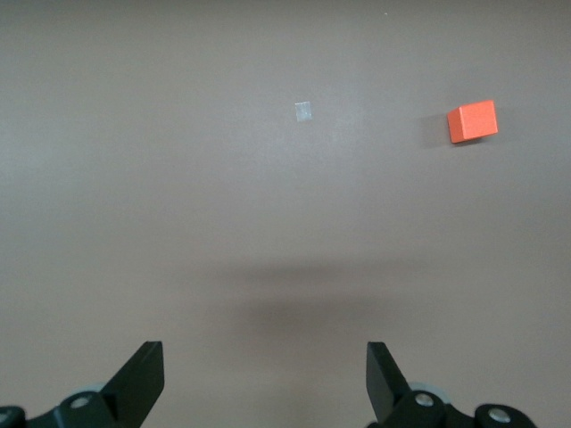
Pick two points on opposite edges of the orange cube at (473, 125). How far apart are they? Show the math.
Physical size: about 4.9 cm
Edge pixels: (469, 104), (476, 138)
Size in pixels = sqrt((476 - 469)^2 + (138 - 104)^2) = 35 px
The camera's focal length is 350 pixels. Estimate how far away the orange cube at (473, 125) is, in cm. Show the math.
Depth = focal length * physical size / size in pixels = 350 * 4.9 / 35 = 49.0 cm
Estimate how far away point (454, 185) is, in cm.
55.0
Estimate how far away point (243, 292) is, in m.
0.59
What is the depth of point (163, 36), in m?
0.56
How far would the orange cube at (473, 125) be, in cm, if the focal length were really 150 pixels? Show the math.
Depth = focal length * physical size / size in pixels = 150 * 4.9 / 35 = 21.0 cm
